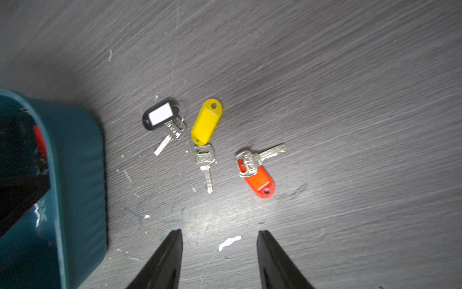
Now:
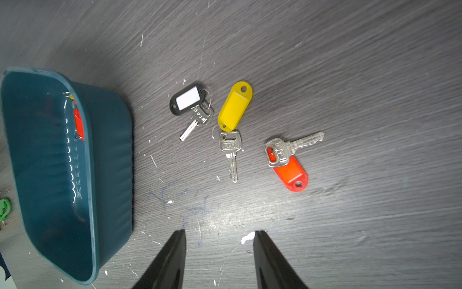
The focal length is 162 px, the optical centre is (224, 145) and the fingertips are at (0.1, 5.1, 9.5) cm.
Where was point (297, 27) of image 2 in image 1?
[258, 52]
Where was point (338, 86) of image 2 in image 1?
[295, 104]
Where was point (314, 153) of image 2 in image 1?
[278, 162]
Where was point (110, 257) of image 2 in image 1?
[83, 279]
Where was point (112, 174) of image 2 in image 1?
[82, 192]
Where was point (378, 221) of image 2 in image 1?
[332, 218]
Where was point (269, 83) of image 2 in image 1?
[237, 101]
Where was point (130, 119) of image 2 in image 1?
[101, 134]
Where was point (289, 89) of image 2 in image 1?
[254, 106]
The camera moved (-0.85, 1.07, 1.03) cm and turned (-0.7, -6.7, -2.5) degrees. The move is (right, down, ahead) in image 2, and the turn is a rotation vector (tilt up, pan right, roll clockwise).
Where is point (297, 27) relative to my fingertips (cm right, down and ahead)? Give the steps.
Same point in image 1: (258, 52)
Lens distortion: small
Without the rotation = (258, 52) rotated by (0.7, 6.7, 2.5) degrees = (283, 48)
Shift in y = 48 − 27 = 21 px
Pixels from centre = 48 − 145 = -97 px
Depth = (focal length × move down − pixels from centre × move ahead) / shift = (162 × 1.07 − (-97) × 1.03) / 21 = (173.34 − (-99.91)) / 21 = 273.25 / 21 = 13.0 cm
Right of the camera ≈ 5.9 cm
Down from the camera ≈ -8.8 cm
Offset = (right, down, depth) − fingertips = (5.9, -8.8, 13.0) − (0.1, 5.1, 9.5) = (5.8, -13.9, 3.5) cm
Is that point where the fingertips would close? no
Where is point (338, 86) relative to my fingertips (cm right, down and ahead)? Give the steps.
Same point in image 1: (295, 104)
Lens distortion: small
Without the rotation = (295, 104) rotated by (0.7, 6.7, 2.5) degrees = (321, 103)
Shift in x = 321 − 338 = -17 px
Pixels from centre = 321 − 224 = 97 px
Depth = (focal length × move right − pixels from centre × move ahead) / shift = (162 × (-0.85) − 97 × 1.03) / (-17) = (-137.7 − 99.91) / (-17) = -237.61 / (-17) = 14.0 cm
Right of the camera ≈ 9.9 cm
Down from the camera ≈ -4.8 cm
Offset = (right, down, depth) − fingertips = (9.9, -4.8, 14.0) − (0.1, 5.1, 9.5) = (9.8, -9.9, 4.5) cm
Is that point where the fingertips would close? no
